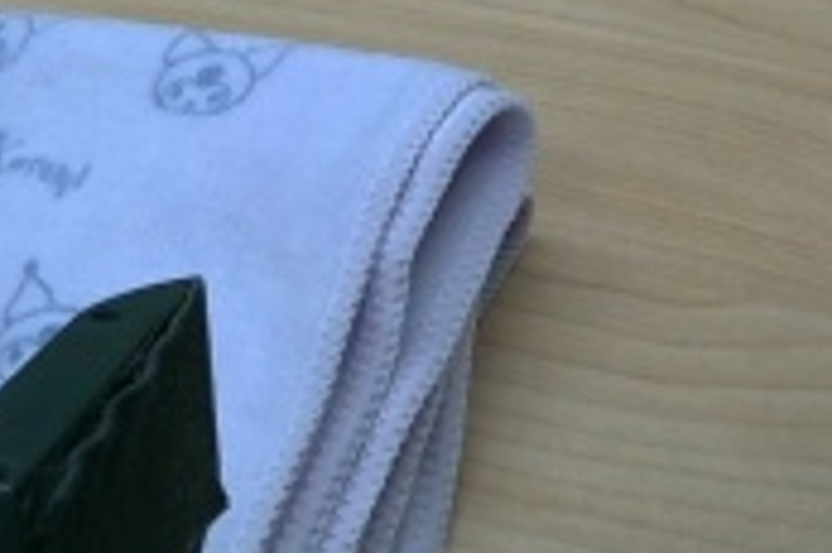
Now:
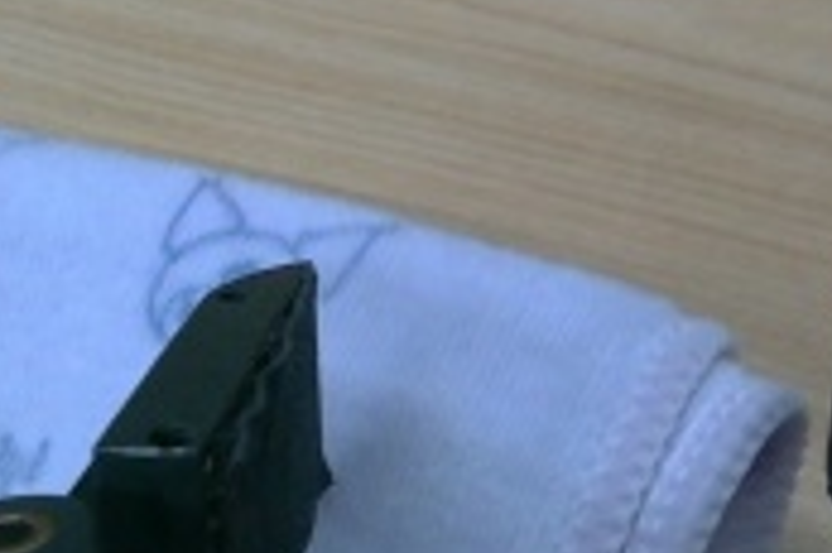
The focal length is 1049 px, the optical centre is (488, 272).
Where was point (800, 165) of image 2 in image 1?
[589, 65]
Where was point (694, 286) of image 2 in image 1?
hidden
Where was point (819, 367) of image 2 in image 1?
[589, 170]
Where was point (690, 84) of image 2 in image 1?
[520, 24]
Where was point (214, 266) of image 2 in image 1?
[194, 69]
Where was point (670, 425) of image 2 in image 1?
[449, 107]
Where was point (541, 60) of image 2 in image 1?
[422, 15]
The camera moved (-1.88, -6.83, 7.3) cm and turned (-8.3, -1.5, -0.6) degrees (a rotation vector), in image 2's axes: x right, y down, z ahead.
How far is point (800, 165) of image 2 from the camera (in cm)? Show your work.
In image 1: (589, 65)
Lens distortion: small
Corrected for the turn = (589, 65) rotated by (8.3, 1.5, 0.6) degrees = (625, -98)
Parallax in y = -98 − 165 = -263 px
Pixels from centre = -98 − 272 = -370 px
Depth = (focal length × move down − pixels from centre × move ahead) / parallax = (1049 × (-6.83) − (-370) × 7.3) / (-263) = (-7164.67 − (-2701)) / (-263) = -4463.67 / (-263) = 17.0 cm
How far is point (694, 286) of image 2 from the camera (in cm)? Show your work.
In image 1: hidden, so can't triangulate
Depth by eye ≈ 15.9 cm
